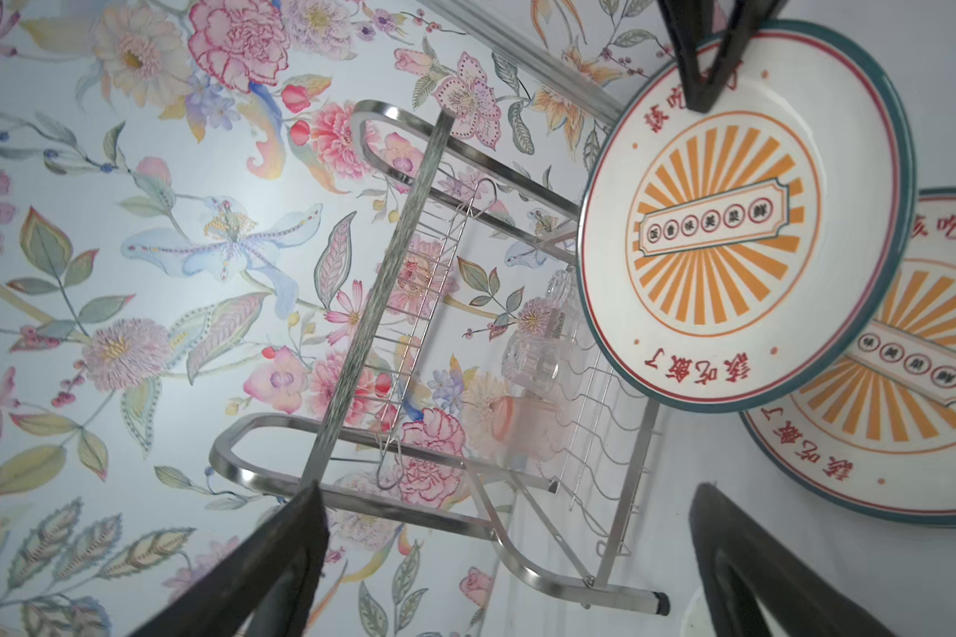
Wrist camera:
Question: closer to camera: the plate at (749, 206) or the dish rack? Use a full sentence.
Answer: Of the two, the plate at (749, 206) and the dish rack, the one nearest the camera is the plate.

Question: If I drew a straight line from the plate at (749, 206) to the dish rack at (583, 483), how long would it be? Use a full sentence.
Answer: As the crow flies, the plate at (749, 206) to the dish rack at (583, 483) is 409 mm.

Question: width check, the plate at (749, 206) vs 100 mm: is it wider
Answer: Yes

